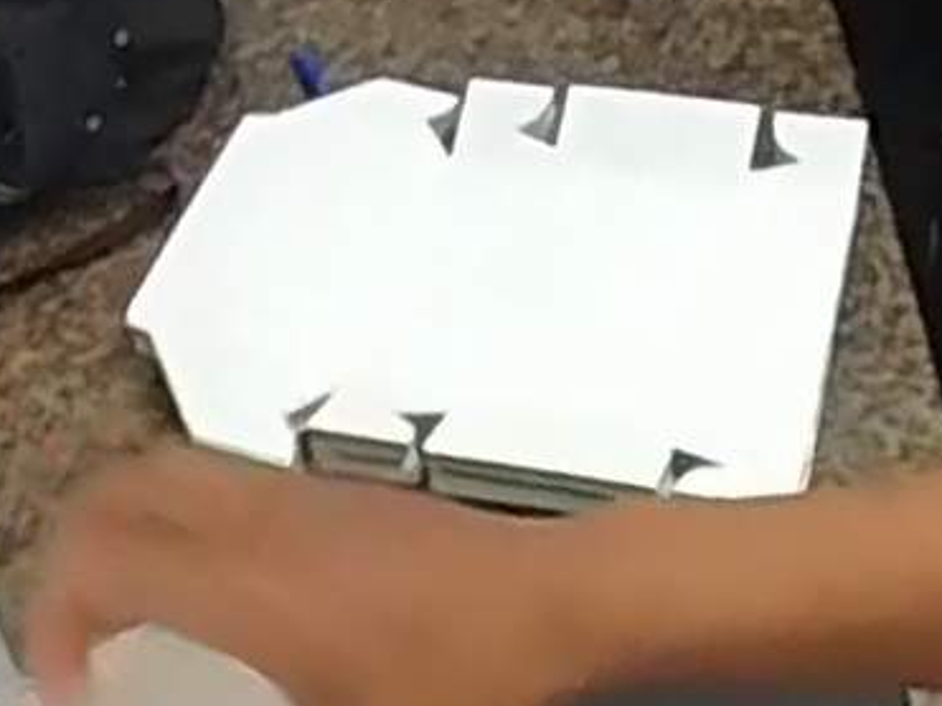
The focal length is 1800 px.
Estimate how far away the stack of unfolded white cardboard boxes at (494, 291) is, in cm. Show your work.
Opposite edges: (147, 272), (836, 337)
Physical span ≈ 36.5 cm
Span in the image = √((836 − 147)² + (337 − 272)²) = 692 px
Depth = focal length × physical span ÷ span in the image = 1800 × 36.5 ÷ 692 = 94.9 cm
